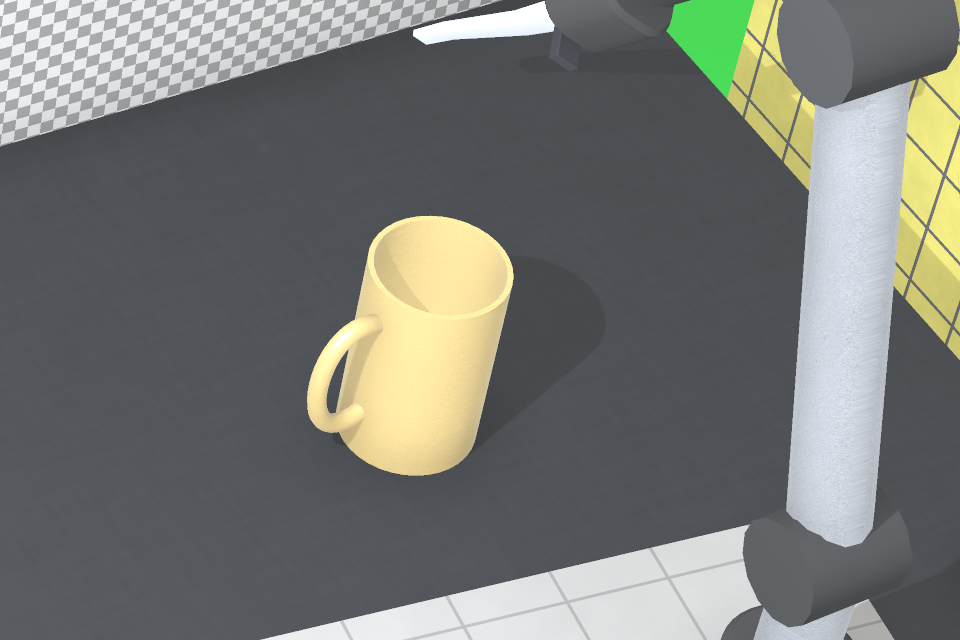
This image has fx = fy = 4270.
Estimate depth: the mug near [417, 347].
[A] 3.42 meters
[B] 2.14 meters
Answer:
B
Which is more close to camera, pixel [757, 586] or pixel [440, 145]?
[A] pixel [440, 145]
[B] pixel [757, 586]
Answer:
B
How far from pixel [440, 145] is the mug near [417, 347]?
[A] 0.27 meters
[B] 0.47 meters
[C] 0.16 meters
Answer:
A
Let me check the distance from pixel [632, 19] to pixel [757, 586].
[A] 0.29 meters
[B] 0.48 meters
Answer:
A
